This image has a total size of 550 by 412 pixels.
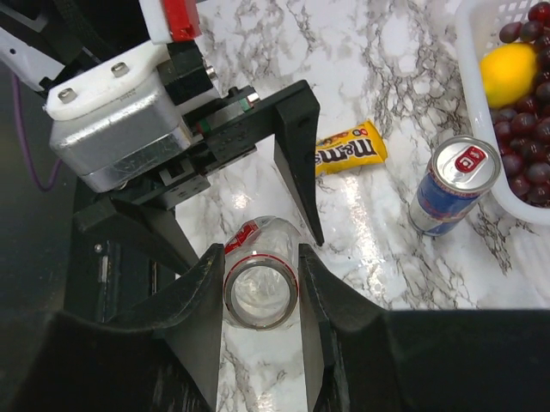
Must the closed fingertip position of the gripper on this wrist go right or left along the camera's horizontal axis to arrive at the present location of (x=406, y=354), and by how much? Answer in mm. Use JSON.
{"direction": "right", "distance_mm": 19}

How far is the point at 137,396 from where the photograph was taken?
0.061 m

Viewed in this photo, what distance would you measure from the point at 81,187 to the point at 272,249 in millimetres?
462

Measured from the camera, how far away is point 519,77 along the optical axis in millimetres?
358

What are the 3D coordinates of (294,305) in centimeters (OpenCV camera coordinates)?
(0.8, 4.4, 15.0)

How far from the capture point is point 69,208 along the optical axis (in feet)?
1.658

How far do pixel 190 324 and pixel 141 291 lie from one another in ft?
1.293

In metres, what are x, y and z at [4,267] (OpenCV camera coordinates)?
(-0.402, 0.088, 0.491)

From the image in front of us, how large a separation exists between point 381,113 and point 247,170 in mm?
196

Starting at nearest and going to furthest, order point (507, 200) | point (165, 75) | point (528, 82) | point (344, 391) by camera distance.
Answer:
point (344, 391) < point (165, 75) < point (507, 200) < point (528, 82)

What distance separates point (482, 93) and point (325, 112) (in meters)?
0.203

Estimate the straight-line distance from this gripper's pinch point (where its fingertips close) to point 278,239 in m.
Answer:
0.027

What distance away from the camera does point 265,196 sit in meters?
0.445

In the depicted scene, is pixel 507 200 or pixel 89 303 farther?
pixel 89 303

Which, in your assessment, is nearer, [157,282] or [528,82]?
[528,82]

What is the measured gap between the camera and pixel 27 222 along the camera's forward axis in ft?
1.680

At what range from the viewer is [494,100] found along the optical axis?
378mm

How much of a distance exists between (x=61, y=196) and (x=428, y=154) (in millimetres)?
533

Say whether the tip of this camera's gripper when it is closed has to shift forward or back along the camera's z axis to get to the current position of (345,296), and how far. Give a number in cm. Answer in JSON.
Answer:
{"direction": "back", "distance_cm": 6.2}

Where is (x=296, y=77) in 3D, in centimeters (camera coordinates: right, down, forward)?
(2.9, -19.5, 50.3)

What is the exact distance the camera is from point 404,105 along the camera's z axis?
1.474 ft

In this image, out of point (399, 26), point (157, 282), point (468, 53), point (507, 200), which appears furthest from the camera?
point (399, 26)

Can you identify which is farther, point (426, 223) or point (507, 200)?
point (426, 223)

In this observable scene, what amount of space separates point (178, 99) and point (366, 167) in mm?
347

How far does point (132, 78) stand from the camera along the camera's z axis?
10.6 cm

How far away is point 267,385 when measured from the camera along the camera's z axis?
365 mm

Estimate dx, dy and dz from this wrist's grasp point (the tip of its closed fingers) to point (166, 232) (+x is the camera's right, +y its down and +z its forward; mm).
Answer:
(-65, -4, 67)
